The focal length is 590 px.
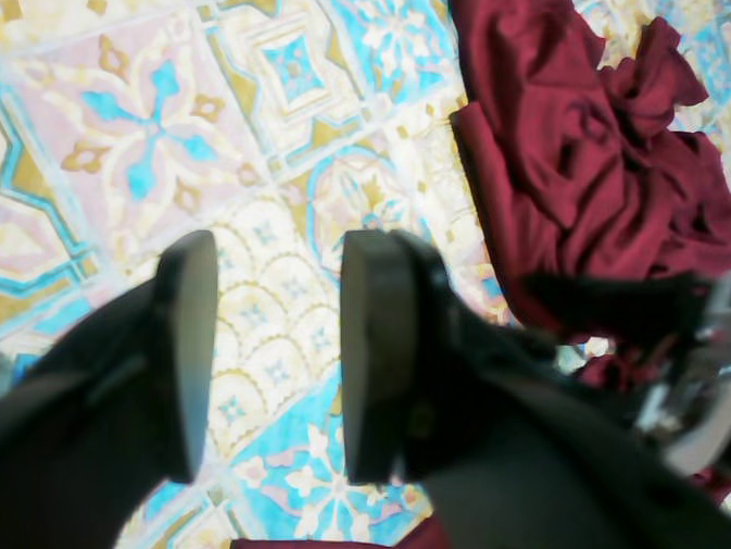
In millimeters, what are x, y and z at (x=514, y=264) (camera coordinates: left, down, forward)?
(-89, -5, 376)

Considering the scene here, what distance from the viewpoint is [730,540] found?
2.24 inches

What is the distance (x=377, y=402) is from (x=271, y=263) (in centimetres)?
18.2

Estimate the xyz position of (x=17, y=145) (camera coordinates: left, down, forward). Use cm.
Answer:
(12.4, -4.6, 20.0)

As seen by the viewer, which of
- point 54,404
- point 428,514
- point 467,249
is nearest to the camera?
point 54,404

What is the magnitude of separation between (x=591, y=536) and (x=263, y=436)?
0.199 m

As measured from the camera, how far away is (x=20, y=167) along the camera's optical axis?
19.9cm

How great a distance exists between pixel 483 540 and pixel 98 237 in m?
0.184

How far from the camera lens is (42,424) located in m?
0.065

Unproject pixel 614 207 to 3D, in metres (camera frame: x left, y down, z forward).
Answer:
(-0.179, -0.048, 0.458)

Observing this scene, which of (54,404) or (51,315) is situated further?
(51,315)

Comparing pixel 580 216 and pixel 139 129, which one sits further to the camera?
pixel 580 216

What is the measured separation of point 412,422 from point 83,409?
0.048 meters

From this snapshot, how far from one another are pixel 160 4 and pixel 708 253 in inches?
19.99

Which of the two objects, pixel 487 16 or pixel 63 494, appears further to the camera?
pixel 487 16

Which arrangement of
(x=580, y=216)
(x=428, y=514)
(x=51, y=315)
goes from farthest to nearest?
1. (x=580, y=216)
2. (x=428, y=514)
3. (x=51, y=315)

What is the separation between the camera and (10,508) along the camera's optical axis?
0.059 meters

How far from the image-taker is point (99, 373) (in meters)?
0.076

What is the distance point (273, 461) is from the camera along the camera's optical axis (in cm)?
24.5

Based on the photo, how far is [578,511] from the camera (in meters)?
0.064

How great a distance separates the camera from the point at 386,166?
0.329m

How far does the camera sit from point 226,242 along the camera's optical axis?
251 mm

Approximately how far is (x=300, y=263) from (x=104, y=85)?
0.112m
